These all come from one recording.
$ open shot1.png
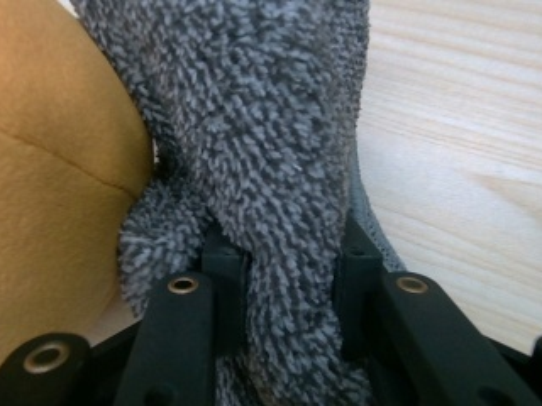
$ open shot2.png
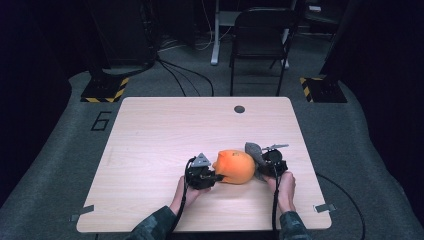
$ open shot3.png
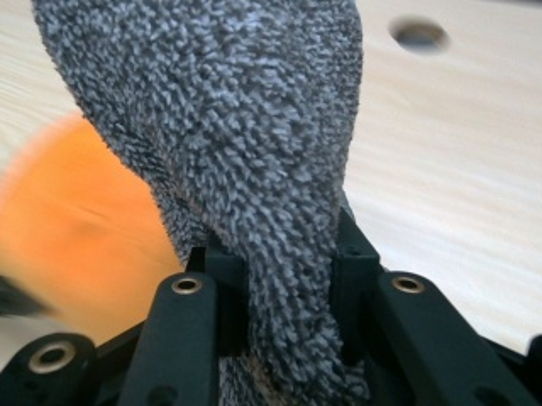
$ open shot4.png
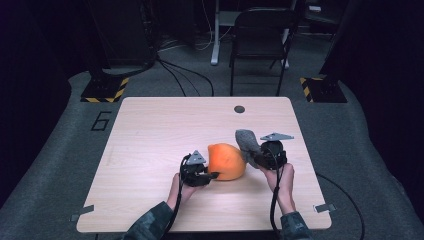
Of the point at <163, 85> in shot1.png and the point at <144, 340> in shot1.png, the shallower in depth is the point at <144, 340> in shot1.png.
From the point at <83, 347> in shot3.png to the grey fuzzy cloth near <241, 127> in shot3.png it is forty-eight millimetres.
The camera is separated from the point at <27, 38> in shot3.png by three hundred eighty-one millimetres.
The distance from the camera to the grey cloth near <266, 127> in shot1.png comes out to seventy-three millimetres.
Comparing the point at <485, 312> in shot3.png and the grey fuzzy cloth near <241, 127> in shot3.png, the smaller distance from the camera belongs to the grey fuzzy cloth near <241, 127> in shot3.png.
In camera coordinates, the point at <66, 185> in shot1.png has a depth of eighty-six millimetres.
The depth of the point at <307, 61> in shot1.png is seventy-three millimetres.
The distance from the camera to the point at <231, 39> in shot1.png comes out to seventy-one millimetres.
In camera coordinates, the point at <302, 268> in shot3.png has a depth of seventy-four millimetres.
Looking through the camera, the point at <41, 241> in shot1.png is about eighty-three millimetres away.
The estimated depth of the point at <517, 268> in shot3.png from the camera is two hundred thirty-five millimetres.
